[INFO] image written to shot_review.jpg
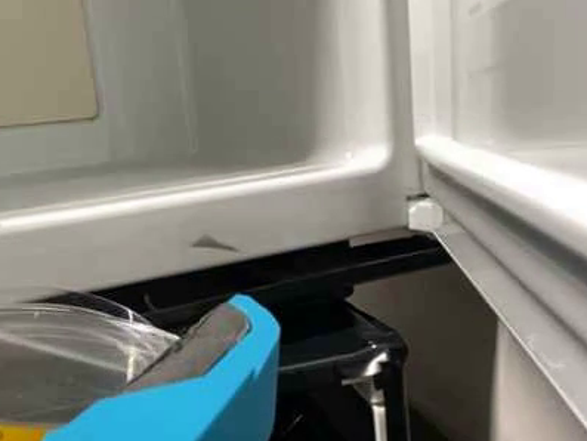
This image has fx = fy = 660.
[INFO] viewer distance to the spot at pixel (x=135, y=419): 8.0 cm
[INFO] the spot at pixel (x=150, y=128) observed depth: 55.1 cm
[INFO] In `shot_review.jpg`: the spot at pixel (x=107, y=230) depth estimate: 27.4 cm
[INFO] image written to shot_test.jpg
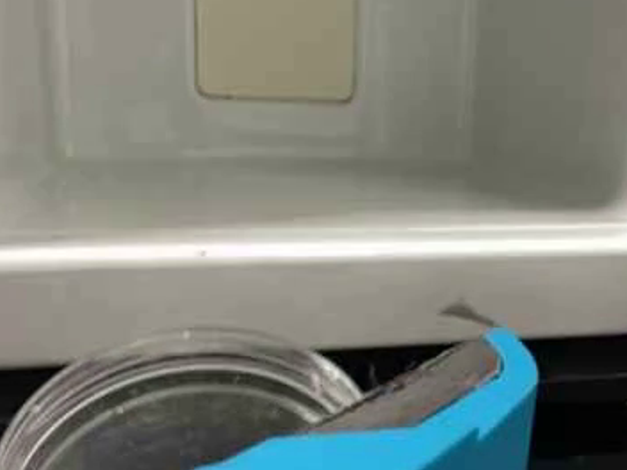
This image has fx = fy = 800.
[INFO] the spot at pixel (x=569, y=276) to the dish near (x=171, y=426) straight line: 14.3 cm
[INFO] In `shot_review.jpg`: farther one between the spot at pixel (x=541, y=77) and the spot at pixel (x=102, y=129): the spot at pixel (x=102, y=129)
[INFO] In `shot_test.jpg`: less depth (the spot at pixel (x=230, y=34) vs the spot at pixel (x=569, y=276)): the spot at pixel (x=569, y=276)
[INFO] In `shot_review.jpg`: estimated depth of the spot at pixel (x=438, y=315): 42.3 cm
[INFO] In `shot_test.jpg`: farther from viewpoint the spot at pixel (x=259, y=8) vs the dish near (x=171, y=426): the spot at pixel (x=259, y=8)
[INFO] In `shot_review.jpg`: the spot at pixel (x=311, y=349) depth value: 29.6 cm
